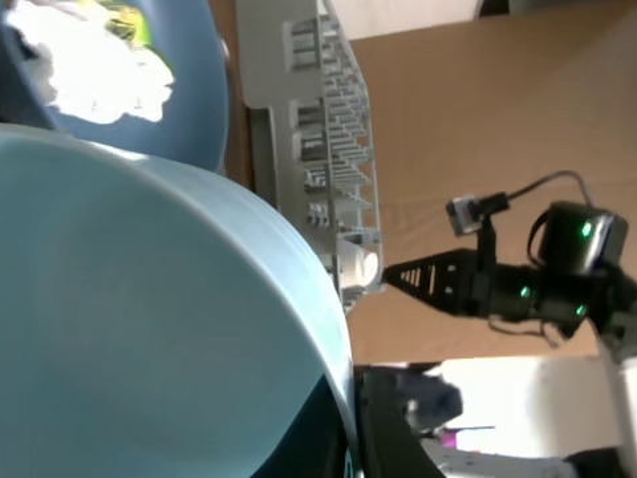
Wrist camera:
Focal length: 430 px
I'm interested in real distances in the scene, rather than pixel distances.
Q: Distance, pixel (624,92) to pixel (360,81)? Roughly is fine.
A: 60 cm
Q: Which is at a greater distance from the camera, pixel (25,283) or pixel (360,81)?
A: Pixel (360,81)
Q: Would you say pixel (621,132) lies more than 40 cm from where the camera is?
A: Yes
